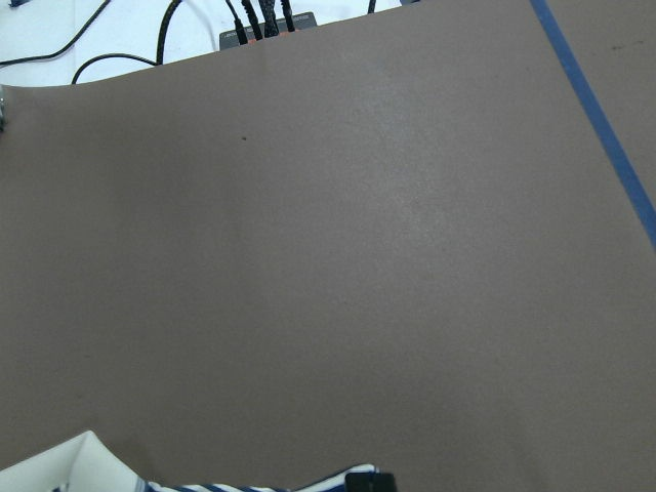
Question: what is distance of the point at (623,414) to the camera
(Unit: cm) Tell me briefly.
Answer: The distance between the lens and the point at (623,414) is 22.8 cm.

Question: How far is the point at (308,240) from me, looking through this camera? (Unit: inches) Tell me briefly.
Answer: From the lens, the point at (308,240) is about 10.9 in away.

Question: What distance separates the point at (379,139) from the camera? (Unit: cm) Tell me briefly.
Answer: The distance between the lens and the point at (379,139) is 29.8 cm.

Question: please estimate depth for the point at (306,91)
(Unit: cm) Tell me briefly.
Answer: The point at (306,91) lies at roughly 31.6 cm from the camera.

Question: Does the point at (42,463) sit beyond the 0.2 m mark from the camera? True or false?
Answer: True.

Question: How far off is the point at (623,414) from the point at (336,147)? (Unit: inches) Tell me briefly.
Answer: The point at (336,147) and the point at (623,414) are 8.3 in apart.

